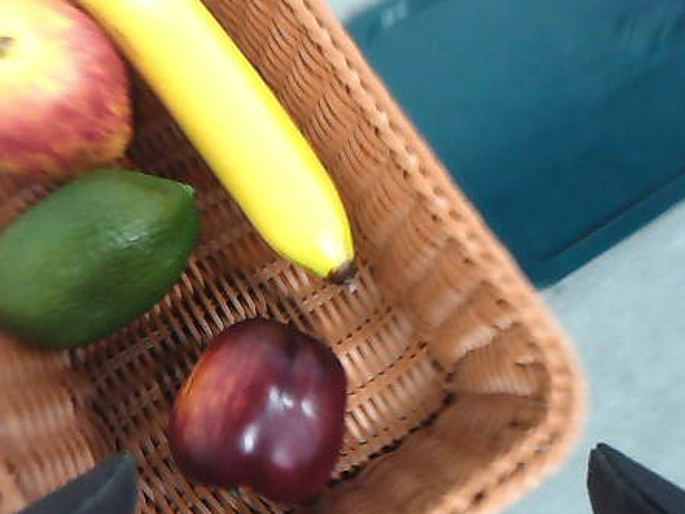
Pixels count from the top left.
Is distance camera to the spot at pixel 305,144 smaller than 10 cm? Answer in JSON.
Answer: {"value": false}
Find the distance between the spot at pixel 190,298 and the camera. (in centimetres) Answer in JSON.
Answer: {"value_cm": 30.4}
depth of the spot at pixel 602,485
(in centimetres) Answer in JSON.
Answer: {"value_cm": 11.2}
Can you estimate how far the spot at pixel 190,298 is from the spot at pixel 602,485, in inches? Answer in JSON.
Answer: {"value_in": 8.7}
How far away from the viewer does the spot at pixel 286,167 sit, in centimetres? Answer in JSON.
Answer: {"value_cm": 28.0}
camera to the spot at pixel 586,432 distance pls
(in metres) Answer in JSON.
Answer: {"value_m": 0.298}
